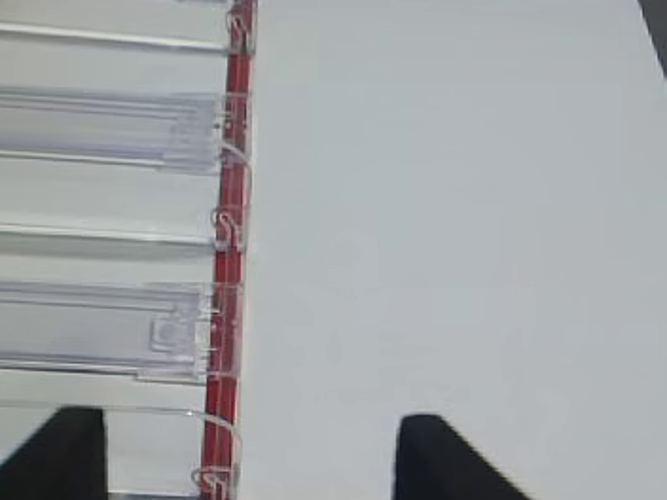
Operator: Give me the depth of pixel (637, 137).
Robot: Around 43.0 centimetres
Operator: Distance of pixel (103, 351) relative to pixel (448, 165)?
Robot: Around 16.9 centimetres
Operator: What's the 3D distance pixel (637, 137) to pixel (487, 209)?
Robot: Around 8.9 centimetres
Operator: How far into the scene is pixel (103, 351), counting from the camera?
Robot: Around 32.3 centimetres
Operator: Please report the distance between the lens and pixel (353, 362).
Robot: Around 33.5 centimetres
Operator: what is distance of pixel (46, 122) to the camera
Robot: Around 38.8 centimetres
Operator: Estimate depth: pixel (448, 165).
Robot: Around 40.3 centimetres
